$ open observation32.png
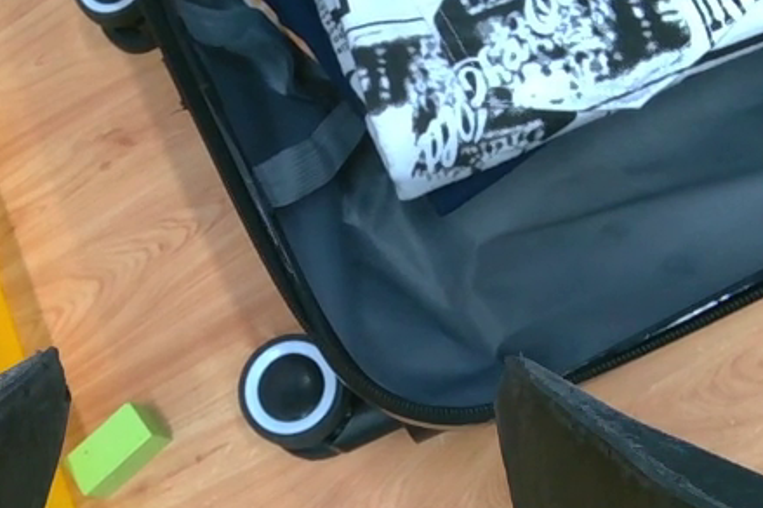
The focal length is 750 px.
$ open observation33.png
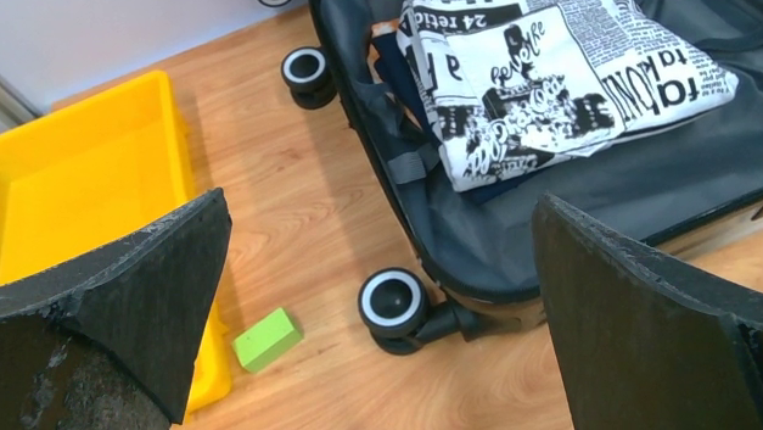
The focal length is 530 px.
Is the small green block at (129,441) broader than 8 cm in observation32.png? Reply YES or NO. NO
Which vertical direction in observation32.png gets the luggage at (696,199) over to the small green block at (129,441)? Down
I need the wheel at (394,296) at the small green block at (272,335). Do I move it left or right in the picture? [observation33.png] Left
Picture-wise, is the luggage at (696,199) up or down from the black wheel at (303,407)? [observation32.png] Up
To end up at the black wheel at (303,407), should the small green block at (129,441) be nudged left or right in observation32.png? Right
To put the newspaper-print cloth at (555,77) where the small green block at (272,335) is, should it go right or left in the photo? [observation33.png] Left
